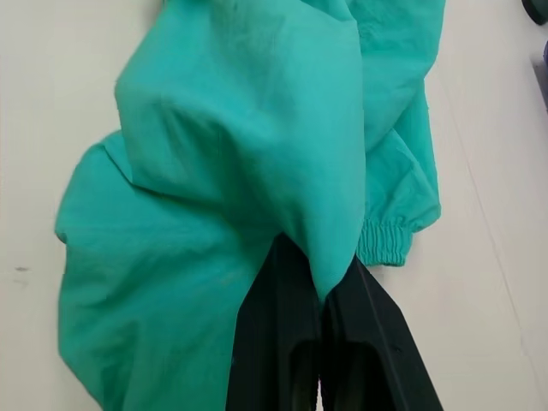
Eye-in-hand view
closer one? the spot at (186, 259) / the spot at (294, 276)
=> The spot at (294, 276) is the nearer one.
Is the spot at (330, 282) out past 5 inches from the camera?
=> Nope.
Please report the distance between the lens and the spot at (340, 207).
=> The depth is 2.8 inches.
Find the distance between the spot at (294, 22) and the camera.
=> I'd estimate 3.3 inches.
